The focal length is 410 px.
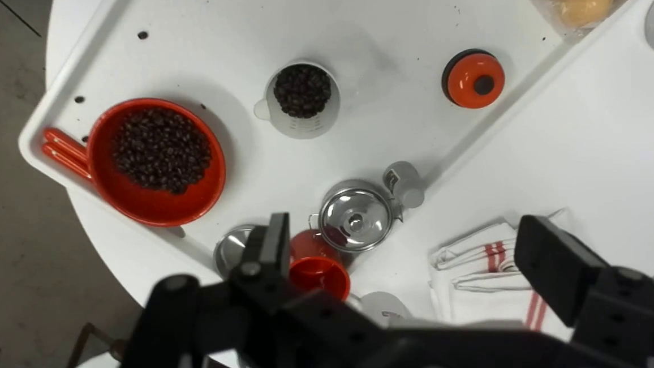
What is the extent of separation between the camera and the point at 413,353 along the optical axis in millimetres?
79

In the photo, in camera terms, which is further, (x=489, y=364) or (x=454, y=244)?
(x=454, y=244)

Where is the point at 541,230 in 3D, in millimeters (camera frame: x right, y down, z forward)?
(73, 16, 143)

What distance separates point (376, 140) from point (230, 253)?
0.269 meters

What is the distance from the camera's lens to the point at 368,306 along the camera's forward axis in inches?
26.20

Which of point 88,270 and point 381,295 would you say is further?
point 88,270

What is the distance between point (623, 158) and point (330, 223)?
1.400ft

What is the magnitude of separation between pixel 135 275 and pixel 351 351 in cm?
63.3

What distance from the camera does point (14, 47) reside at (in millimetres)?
1275

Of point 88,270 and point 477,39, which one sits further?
point 88,270

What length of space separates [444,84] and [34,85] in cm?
136.7

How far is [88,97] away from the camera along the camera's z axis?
51.3 cm

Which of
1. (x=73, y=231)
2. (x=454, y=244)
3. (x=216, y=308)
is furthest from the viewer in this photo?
(x=73, y=231)

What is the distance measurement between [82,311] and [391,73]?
172.4 centimetres

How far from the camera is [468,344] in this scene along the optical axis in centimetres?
9.2

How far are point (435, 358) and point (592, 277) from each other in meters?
0.066

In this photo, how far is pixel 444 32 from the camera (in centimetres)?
50.2

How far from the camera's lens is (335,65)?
51.1 centimetres

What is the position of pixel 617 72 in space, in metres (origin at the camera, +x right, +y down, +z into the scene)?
(0.375, -0.144, 0.541)

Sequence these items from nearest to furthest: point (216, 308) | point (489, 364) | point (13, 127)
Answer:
point (489, 364), point (216, 308), point (13, 127)

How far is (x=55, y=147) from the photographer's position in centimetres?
53.3

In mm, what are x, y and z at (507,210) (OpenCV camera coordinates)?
(267, 39, 617)

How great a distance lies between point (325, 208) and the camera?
566 mm
